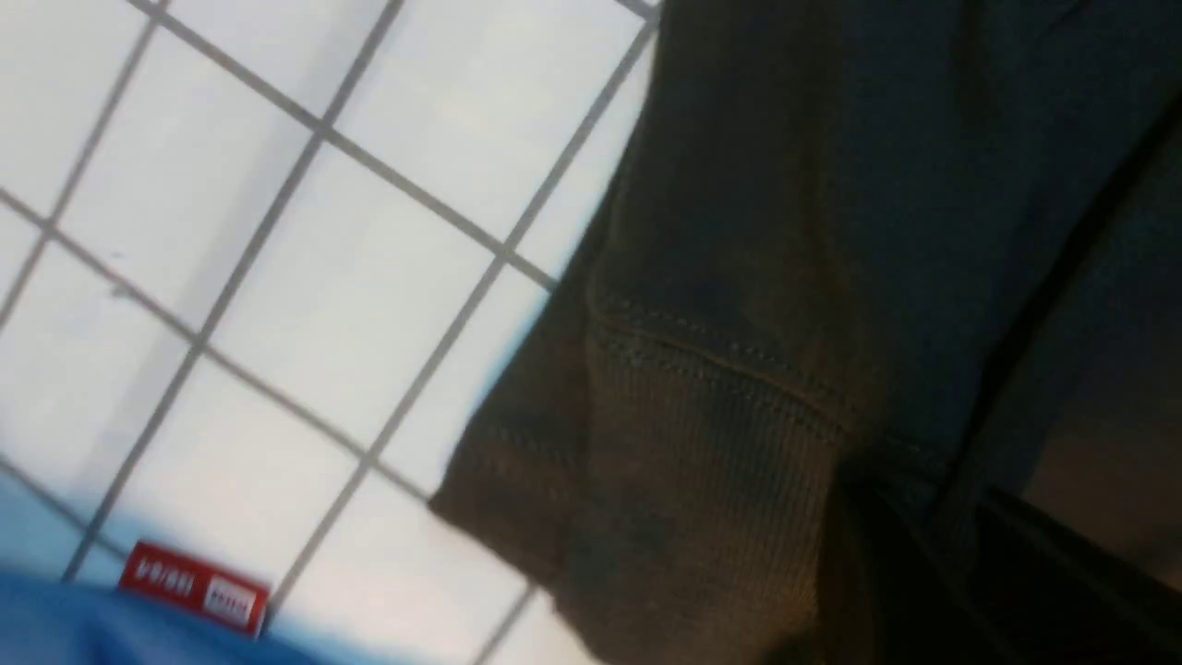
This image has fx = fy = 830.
What length does the small red tag at pixel x=166, y=575 have?
Answer:
2.8 centimetres
Which is nearer in depth, the dark garment at pixel x=884, y=229 or the small red tag at pixel x=166, y=575?
Answer:
the dark garment
